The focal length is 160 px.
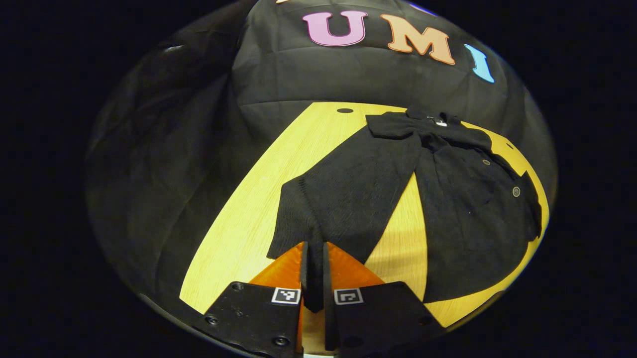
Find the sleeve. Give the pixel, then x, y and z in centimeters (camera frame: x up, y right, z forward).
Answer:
[343,199], at (-2.3, 2.8, 17.5)

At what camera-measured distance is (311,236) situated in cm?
13.9

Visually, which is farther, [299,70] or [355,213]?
[299,70]

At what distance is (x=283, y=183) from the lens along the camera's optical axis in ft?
0.650

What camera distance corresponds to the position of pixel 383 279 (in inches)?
4.08

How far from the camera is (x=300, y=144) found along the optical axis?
282 millimetres

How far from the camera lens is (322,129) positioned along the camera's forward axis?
1.086ft

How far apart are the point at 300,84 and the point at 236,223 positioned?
704mm

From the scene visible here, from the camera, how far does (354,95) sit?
1.897ft

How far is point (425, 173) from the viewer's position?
0.651 ft

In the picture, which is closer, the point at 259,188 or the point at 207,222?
the point at 259,188

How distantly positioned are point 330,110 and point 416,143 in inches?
11.83

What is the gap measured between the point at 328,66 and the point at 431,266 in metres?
0.776

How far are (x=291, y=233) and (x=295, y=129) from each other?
277 millimetres

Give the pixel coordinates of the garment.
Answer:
(473, 219)

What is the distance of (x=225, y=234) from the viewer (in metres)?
0.142

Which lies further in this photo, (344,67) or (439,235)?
(344,67)

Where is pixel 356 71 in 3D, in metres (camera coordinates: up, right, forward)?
(0.526, 0.158, 0.498)

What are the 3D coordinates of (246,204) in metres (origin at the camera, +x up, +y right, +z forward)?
(-0.032, -0.089, 0.177)
